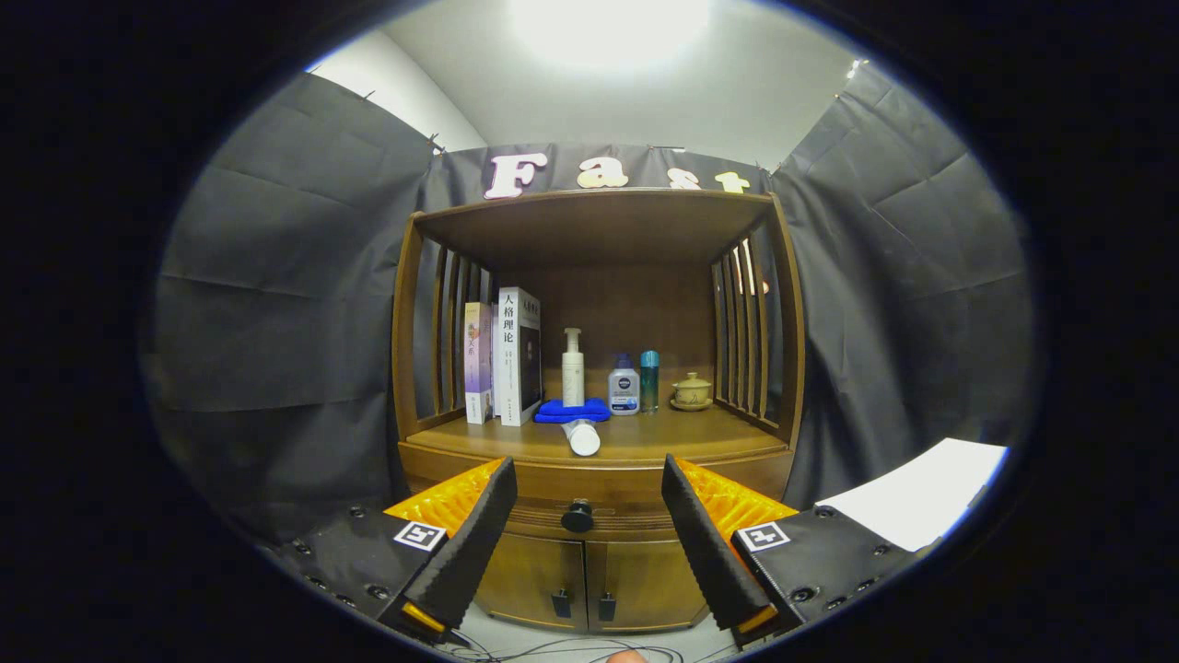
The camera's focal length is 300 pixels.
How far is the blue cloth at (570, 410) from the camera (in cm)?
54.5
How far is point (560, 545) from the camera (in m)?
0.308
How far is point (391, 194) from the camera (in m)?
0.893
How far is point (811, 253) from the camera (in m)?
1.078
